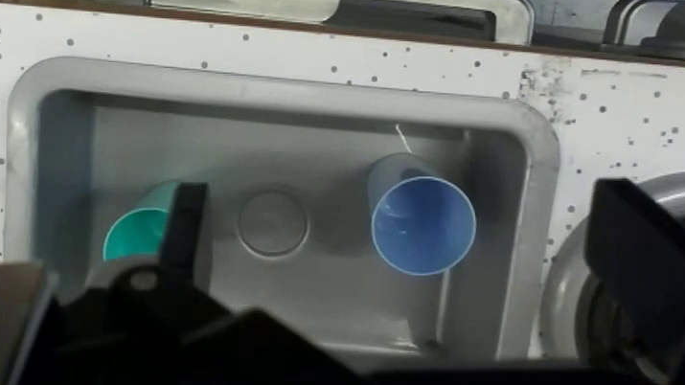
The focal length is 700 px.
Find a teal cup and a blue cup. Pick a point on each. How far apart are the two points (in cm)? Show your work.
Teal cup: at (137, 232), depth ~ 35.0 cm
Blue cup: at (422, 215), depth ~ 33.9 cm
Difference across the image ~ 14.0 cm
Depth difference = 35.0 - 33.9 = 1.1 cm
Total distance = sqrt(difference across the image**2 + depth difference**2) = sqrt(14.0**2 + 1.1**2) = 14.0 cm
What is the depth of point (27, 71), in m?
0.324
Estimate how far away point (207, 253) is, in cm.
14.7
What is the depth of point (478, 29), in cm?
42.7
